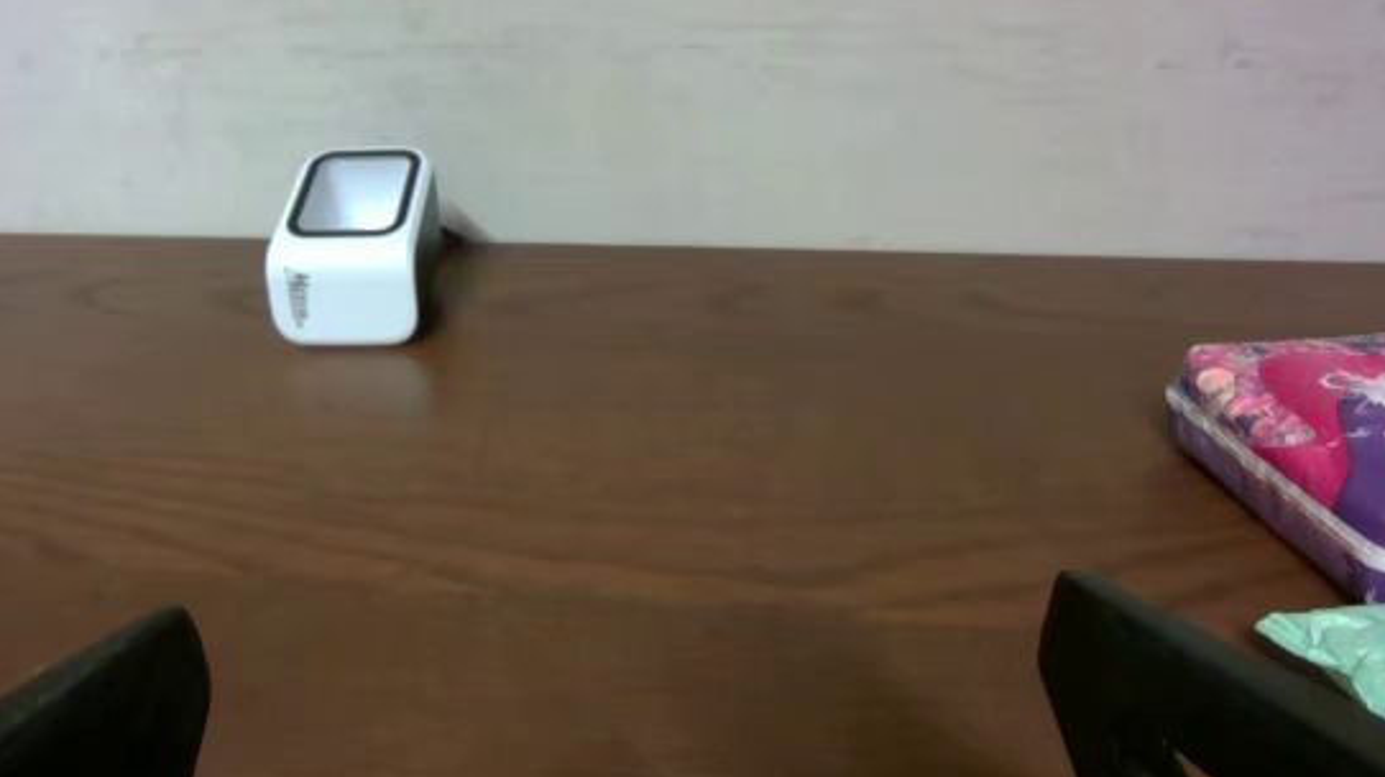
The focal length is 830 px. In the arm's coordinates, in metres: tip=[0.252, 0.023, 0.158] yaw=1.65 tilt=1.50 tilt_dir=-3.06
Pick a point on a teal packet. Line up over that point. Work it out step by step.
Teal packet: pixel (1363, 642)
Spot straight below the gripper: below the picture
Gap right in the picture ≈ 0.246 m
Gap up in the picture ≈ 0.130 m
Picture right, in the arm's axes = (cos(yaw), sin(yaw)) = (cos(1.65), sin(1.65)) = (-0.079, 0.997)
Picture up, in the arm's axes = (-sin(yaw), cos(yaw)) = (-0.997, -0.079)
Move = gap right · picture right + gap up · picture up = 0.246 · (-0.079, 0.997) + 0.130 · (-0.997, -0.079) = (-0.149, 0.235) m
New position = tip + move = (0.252, 0.023) + (-0.149, 0.235) = (0.103, 0.258) m
Length of the move = √((-0.149)² + 0.235²) = 0.278 m
Already lined up (within 0.02 m)? 0.278 ≥ 0.02, so no
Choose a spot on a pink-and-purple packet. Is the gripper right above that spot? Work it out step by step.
Pink-and-purple packet: pixel (1301, 412)
Spot straight below the gripper: below the picture
Gap right in the picture ≈ 0.277 m
Gap up in the picture ≈ 0.216 m
Picture right, in the arm's axes = (cos(yaw), sin(yaw)) = (cos(1.65), sin(1.65)) = (-0.079, 0.997)
Picture up, in the arm's axes = (-sin(yaw), cos(yaw)) = (-0.997, -0.079)
Move = gap right · picture right + gap up · picture up = 0.277 · (-0.079, 0.997) + 0.216 · (-0.997, -0.079) = (-0.237, 0.259) m
New position = tip + move = (0.252, 0.023) + (-0.237, 0.259) = (0.015, 0.282) m
Length of the move = √((-0.237)² + 0.259²) = 0.351 m
Lined up (within 0.02 m)? 0.351 ≥ 0.02, so no
